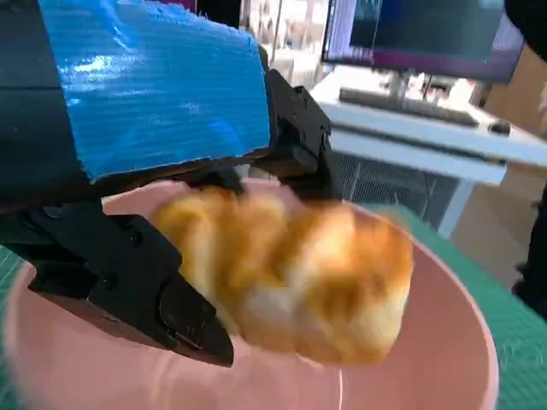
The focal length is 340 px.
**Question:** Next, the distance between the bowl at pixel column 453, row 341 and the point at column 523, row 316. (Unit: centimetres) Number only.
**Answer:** 20.1

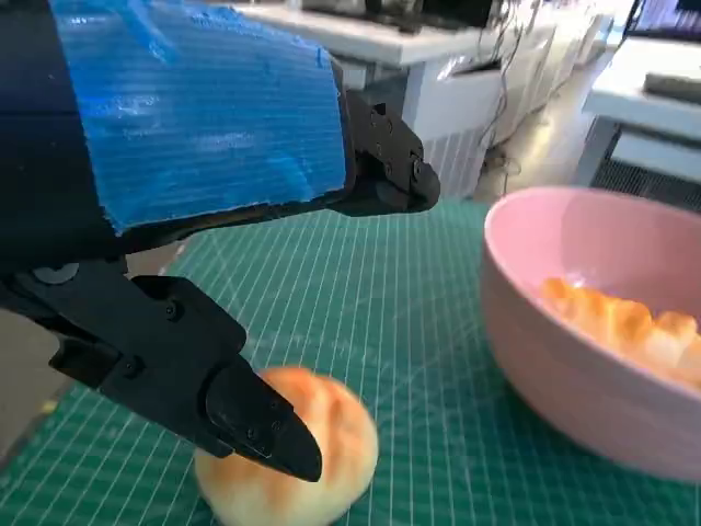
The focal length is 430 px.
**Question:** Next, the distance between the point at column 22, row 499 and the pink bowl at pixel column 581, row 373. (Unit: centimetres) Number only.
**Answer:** 23.6

